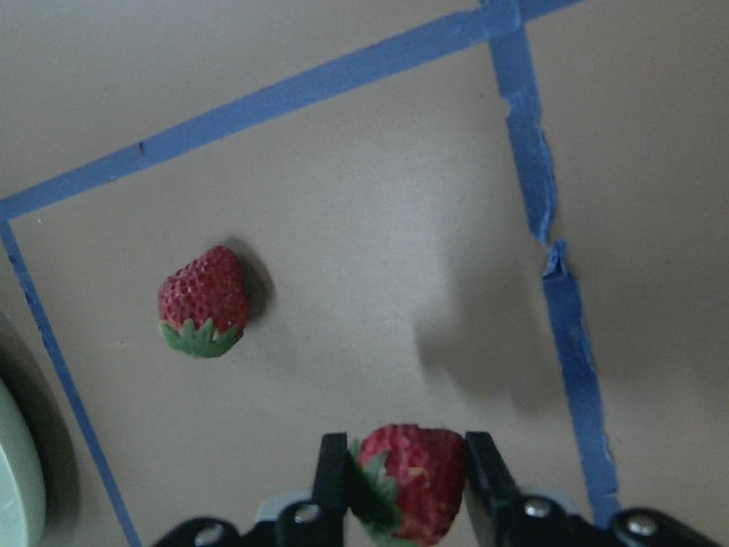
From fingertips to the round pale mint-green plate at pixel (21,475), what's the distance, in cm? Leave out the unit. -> 21.3
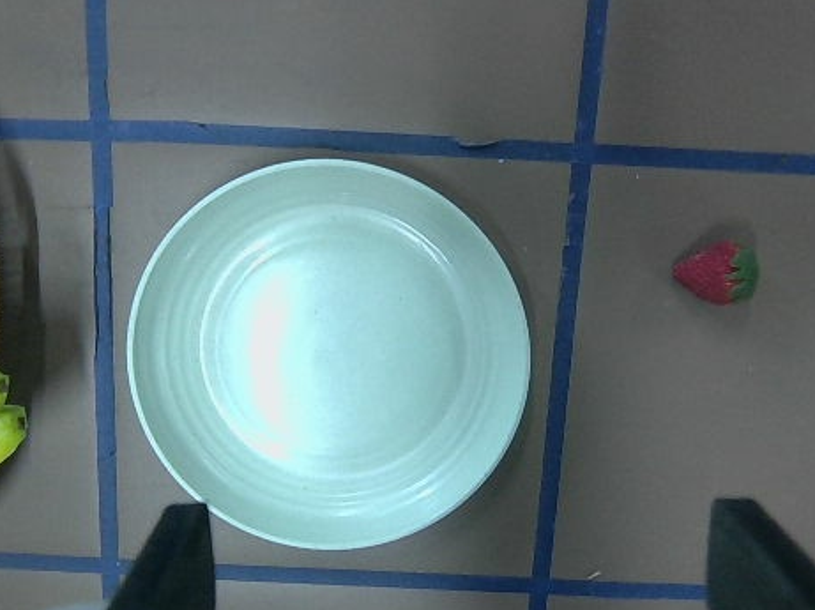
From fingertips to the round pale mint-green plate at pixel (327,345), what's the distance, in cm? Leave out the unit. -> 27.0
